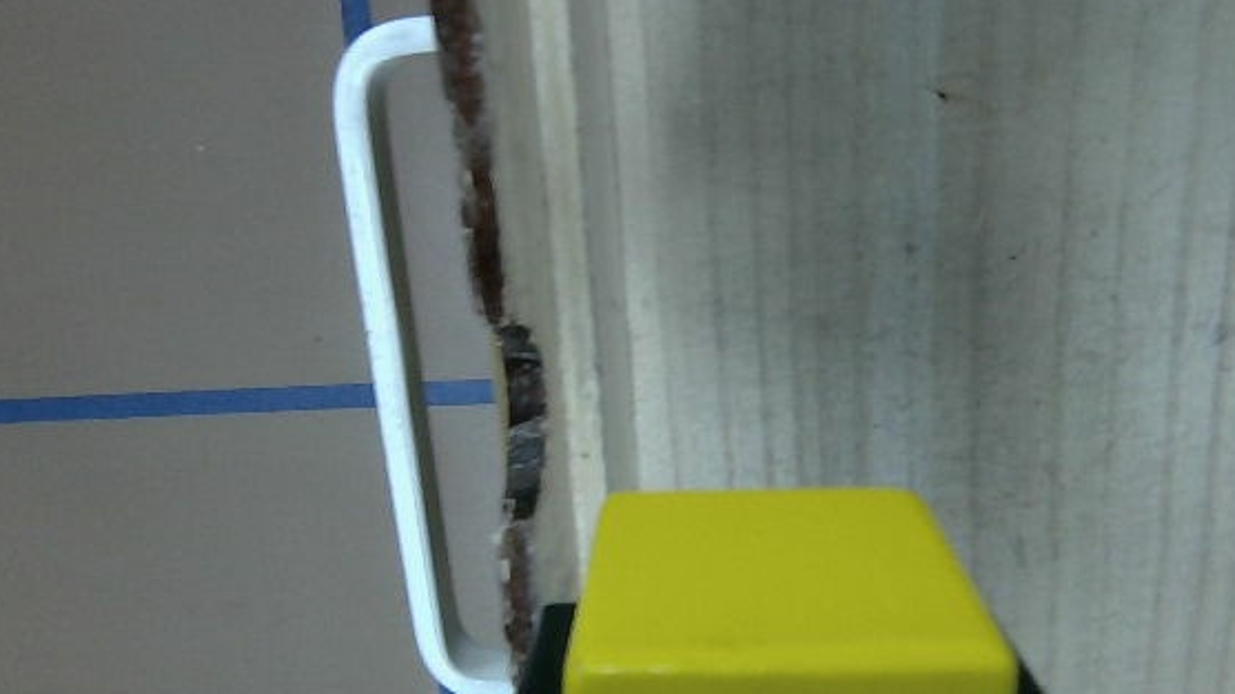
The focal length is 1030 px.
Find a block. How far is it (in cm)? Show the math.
Location: (783, 675)
Edges: (566, 675), (1016, 675)
Span in pixels = 1016 - 566 = 450 px
Real span ~ 5.0 cm
Depth = focal length * real span / span in pixels = 1030 * 5.0 / 450 = 11.4 cm
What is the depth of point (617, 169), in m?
0.249
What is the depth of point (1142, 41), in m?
0.231
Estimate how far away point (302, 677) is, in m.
0.438
